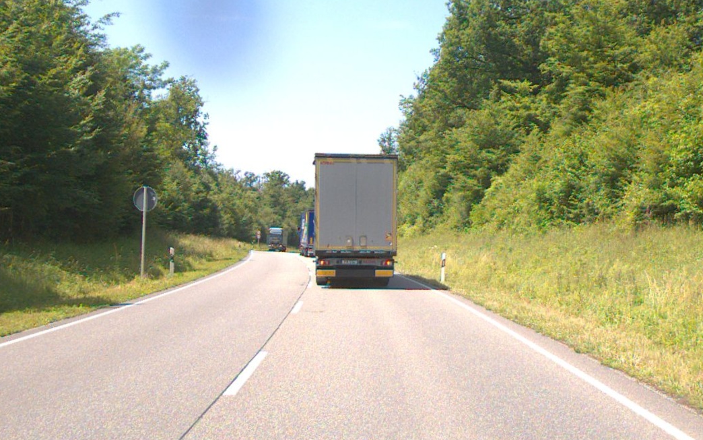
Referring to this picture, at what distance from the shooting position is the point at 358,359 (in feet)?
45.4

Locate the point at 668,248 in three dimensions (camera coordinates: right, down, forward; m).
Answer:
(8.78, 0.75, 29.63)

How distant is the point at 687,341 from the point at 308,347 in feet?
19.2

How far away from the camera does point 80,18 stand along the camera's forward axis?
49.2m

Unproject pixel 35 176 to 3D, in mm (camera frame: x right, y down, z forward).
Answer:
(-10996, -1426, 38599)

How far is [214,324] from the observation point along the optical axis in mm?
19420

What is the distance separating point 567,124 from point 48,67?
28928 millimetres

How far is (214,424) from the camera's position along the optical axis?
9019 mm

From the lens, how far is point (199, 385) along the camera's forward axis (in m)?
11.4

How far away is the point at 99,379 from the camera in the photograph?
11.9 meters

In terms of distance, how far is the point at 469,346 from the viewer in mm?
15618

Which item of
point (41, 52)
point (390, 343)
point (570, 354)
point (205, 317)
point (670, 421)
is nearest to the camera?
point (670, 421)

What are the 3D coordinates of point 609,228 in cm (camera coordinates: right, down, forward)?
(936, 27, 3897)

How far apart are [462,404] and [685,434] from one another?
2.22 metres

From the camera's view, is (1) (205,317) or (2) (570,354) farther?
(1) (205,317)

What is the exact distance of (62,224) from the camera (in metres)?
47.6

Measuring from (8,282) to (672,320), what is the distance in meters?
17.9

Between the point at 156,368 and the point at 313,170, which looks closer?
the point at 156,368

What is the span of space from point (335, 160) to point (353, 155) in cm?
57

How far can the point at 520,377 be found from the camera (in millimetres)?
12044

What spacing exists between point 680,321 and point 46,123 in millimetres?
28501

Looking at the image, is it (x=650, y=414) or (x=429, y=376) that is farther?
(x=429, y=376)

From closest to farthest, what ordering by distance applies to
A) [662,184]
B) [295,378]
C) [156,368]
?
[295,378], [156,368], [662,184]
